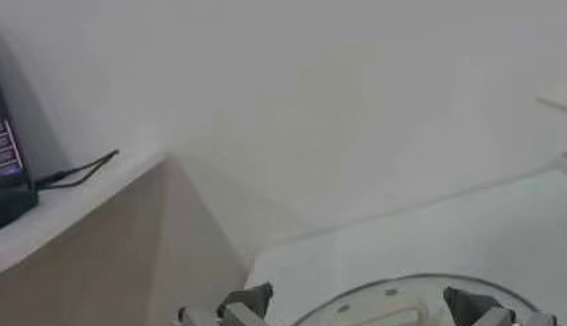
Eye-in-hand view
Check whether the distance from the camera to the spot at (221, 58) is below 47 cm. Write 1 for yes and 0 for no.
0
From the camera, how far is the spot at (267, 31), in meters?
Somewhere near 0.630 m.
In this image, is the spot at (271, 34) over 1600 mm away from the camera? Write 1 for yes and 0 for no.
0
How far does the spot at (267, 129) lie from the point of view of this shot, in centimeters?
67.1 cm from the camera.
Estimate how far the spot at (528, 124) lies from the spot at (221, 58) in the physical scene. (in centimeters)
Roughly 45.1 cm in a straight line.
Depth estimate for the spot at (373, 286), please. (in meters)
It's 0.494 m away.
